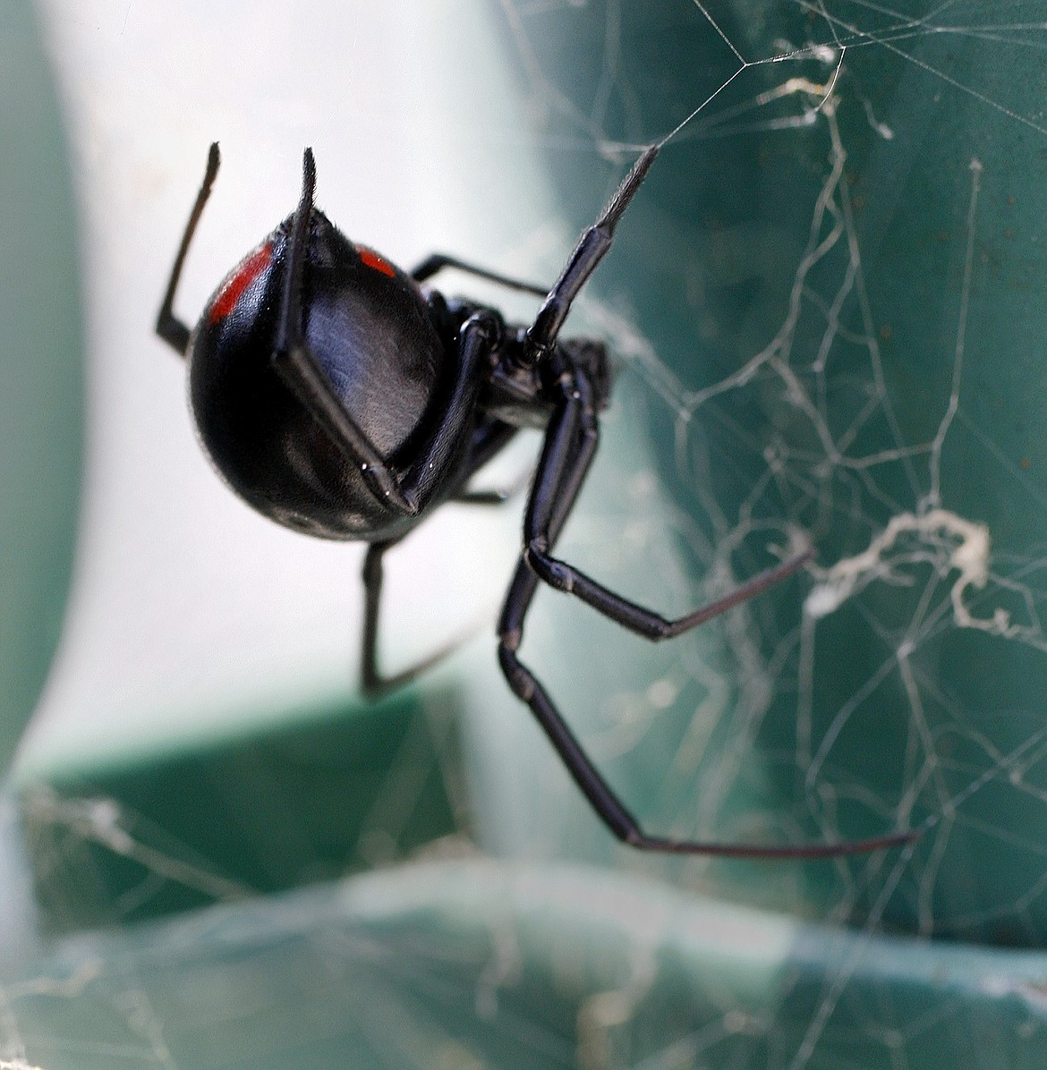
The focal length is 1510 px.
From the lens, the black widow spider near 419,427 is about 5 centimetres away.
